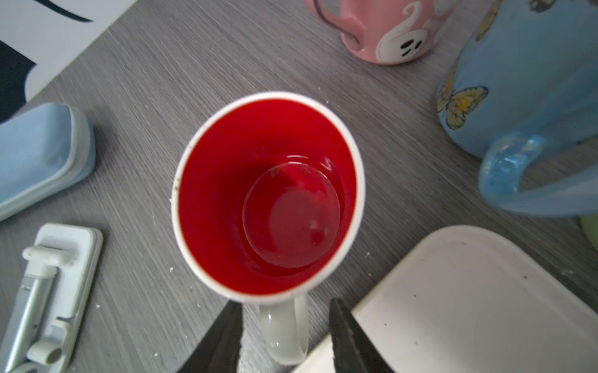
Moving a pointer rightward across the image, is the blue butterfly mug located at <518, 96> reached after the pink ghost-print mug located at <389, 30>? Yes.
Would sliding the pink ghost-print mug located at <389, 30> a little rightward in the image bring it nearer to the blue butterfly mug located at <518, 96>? Yes.
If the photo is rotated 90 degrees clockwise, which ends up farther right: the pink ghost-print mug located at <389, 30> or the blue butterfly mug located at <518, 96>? The pink ghost-print mug.
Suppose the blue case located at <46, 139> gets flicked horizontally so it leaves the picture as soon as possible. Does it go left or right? Left.
